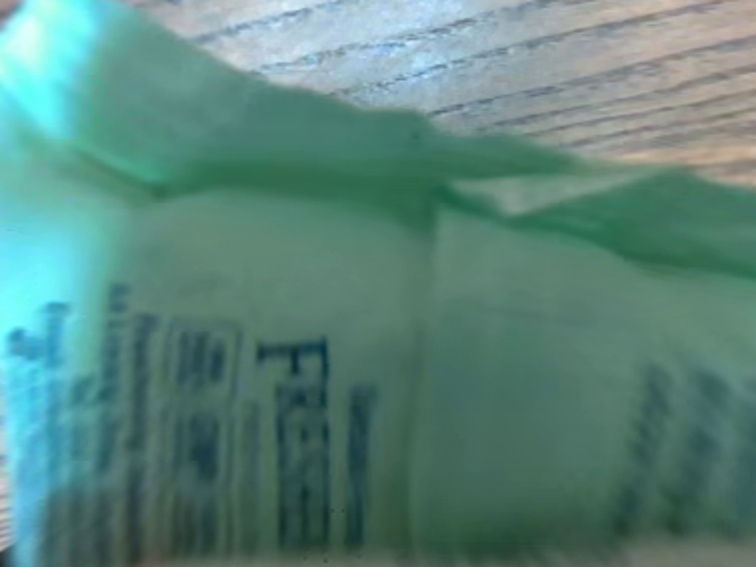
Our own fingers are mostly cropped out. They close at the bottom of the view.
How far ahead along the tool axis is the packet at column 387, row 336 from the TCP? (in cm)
6.0 cm forward.
